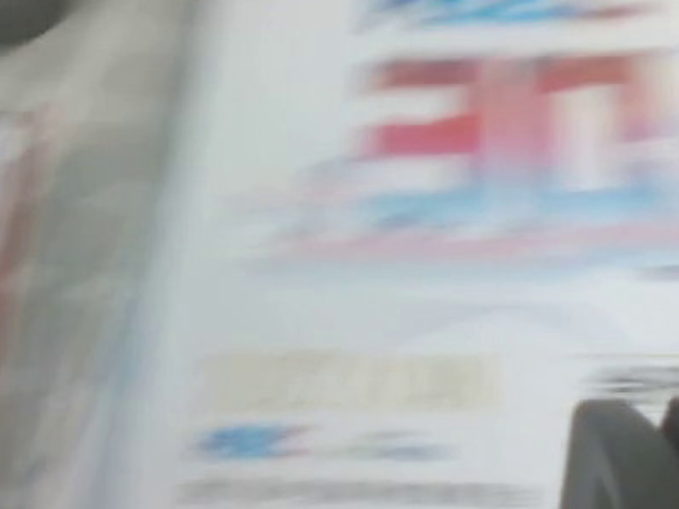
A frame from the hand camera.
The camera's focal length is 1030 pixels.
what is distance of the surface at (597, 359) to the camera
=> That's 30.9 cm.
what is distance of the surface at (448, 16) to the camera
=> That's 39.6 cm.
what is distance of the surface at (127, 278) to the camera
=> That's 34.7 cm.
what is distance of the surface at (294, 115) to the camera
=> That's 36.8 cm.
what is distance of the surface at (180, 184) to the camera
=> That's 35.2 cm.
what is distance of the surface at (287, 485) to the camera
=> That's 28.4 cm.
